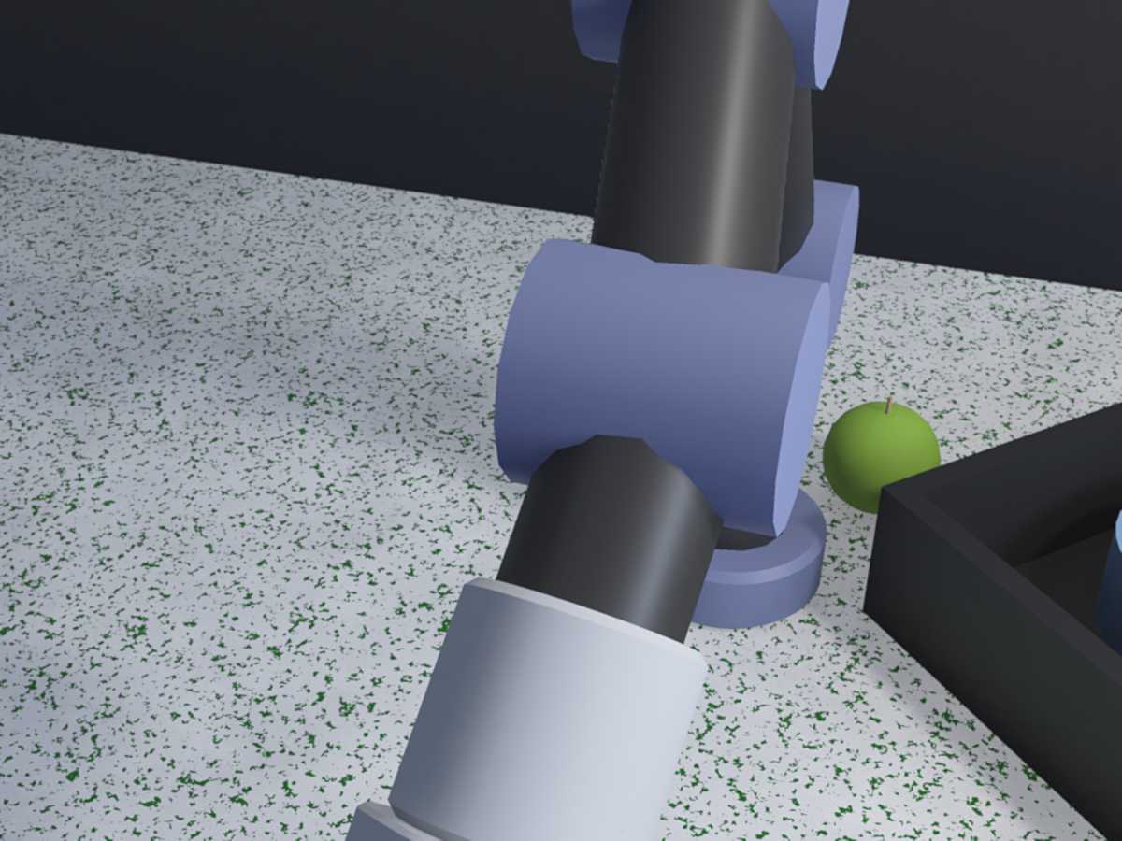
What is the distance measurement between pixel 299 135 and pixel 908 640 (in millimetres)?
769

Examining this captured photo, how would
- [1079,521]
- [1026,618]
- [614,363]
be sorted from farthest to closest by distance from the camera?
[1079,521] → [1026,618] → [614,363]

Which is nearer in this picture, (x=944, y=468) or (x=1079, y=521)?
(x=944, y=468)

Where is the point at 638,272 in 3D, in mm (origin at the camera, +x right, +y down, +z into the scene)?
(21, -41, 430)

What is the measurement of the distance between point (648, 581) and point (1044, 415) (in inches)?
22.03

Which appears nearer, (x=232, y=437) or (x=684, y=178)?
(x=684, y=178)

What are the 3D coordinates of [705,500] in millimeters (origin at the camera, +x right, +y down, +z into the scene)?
(39, 22, 423)

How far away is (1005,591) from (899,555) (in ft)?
0.230

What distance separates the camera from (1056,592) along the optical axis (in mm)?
769

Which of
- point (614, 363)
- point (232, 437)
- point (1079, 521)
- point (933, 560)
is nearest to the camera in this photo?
point (614, 363)

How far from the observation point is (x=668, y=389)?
1.353ft

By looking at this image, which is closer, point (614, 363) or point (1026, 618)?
point (614, 363)

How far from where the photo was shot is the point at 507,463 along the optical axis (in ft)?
1.445

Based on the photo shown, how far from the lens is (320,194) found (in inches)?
44.83

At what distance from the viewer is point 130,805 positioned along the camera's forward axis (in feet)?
2.158

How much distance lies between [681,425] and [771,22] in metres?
0.142

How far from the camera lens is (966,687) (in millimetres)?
703

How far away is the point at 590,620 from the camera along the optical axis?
401 mm

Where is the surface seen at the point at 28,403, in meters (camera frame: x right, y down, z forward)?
(-0.308, -0.010, 0.909)

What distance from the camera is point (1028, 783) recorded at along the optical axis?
26.50 inches

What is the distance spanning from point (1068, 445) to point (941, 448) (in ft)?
0.427

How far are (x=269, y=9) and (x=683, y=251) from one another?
0.904 m

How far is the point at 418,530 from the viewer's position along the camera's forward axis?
2.671ft
